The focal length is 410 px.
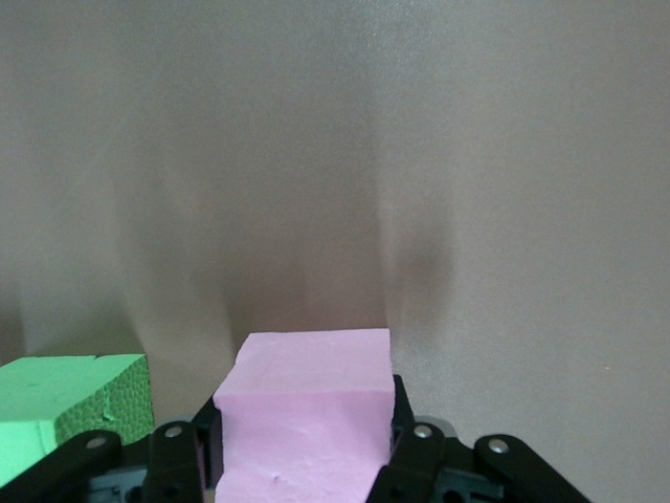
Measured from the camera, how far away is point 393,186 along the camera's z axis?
0.17 meters

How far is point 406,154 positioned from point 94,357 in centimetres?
16.7

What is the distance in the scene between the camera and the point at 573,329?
0.17 m

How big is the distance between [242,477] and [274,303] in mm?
70

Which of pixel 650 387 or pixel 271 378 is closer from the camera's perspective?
pixel 271 378

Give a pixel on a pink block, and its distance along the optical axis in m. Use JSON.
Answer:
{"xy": [306, 409], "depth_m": 0.129}

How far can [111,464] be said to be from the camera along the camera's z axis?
104 millimetres

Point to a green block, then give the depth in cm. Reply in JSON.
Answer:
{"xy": [69, 403], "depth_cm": 14.0}

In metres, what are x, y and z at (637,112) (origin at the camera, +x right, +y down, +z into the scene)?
(0.119, -0.057, 0.161)

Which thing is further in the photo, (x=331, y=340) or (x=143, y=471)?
(x=331, y=340)

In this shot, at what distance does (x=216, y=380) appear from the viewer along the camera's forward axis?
0.609 ft

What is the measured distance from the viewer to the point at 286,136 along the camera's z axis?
0.17m

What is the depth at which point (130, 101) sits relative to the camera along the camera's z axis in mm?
171

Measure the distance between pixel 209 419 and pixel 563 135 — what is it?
16.9cm

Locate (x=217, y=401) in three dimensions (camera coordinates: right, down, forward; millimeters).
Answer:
(-39, 47, 130)

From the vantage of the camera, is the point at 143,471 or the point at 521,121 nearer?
the point at 143,471

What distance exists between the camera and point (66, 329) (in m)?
0.19

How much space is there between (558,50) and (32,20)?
0.708ft

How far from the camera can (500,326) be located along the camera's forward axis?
17.5cm
